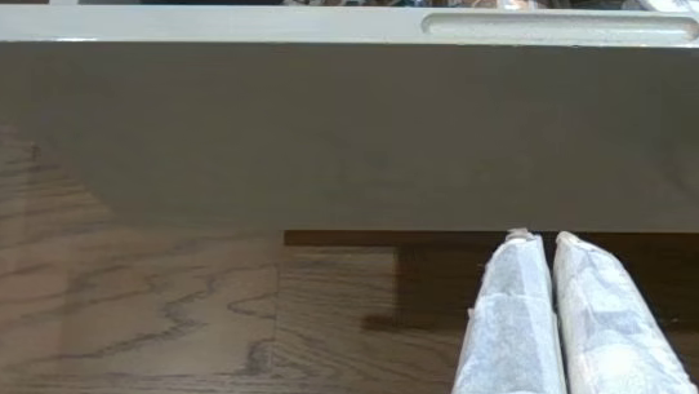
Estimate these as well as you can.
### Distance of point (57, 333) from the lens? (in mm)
1015 millimetres

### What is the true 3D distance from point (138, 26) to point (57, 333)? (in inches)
27.4 inches

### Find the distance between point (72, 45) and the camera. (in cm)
41.0 centimetres

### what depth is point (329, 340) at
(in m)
0.971 metres

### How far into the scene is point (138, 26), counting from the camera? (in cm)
40.6 centimetres

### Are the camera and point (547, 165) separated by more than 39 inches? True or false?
false

